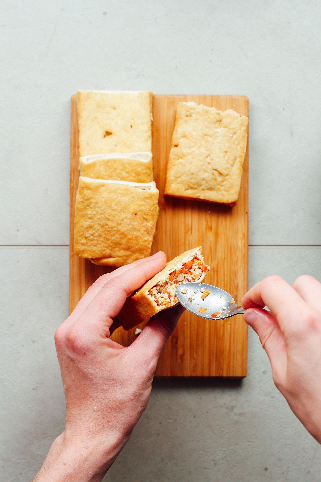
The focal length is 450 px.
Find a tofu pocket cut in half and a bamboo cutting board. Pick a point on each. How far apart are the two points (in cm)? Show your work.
Tofu pocket cut in half: pixel (207, 154), depth ~ 43.4 cm
Bamboo cutting board: pixel (179, 238), depth ~ 45.2 cm
Gap in the image plane ~ 8.6 cm
Depth gap = 45.2 - 43.4 = 1.8 cm
Straight-line distance = sqrt(gap in the image plane**2 + depth gap**2) = sqrt(8.6**2 + 1.8**2) = 8.8 cm
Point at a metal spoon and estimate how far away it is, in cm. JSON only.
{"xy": [209, 302], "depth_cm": 37.2}
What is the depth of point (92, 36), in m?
0.47
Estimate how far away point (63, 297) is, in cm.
47.1
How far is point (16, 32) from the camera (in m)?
0.47
